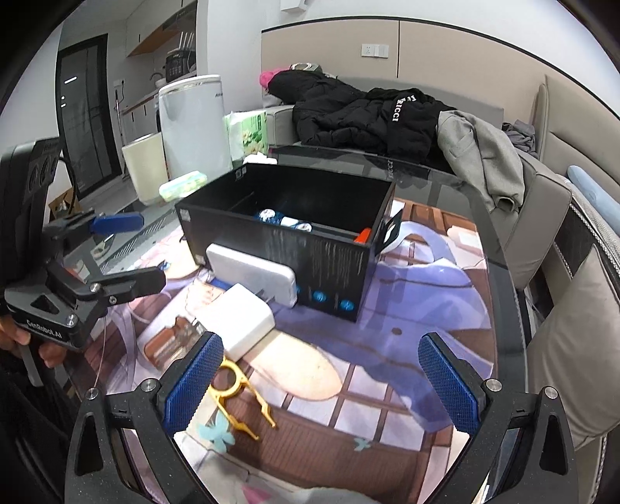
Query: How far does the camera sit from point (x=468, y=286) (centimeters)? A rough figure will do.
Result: About 21 cm.
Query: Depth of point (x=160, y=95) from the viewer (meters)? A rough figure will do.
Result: Maybe 0.28 m.
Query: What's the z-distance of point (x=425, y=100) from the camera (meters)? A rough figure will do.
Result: It's roughly 0.65 m from the lens.
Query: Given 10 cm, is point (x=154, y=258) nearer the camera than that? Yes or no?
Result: no
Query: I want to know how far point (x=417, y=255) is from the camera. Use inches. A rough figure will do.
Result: 10 in from the camera.
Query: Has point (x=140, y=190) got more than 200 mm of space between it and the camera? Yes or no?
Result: yes
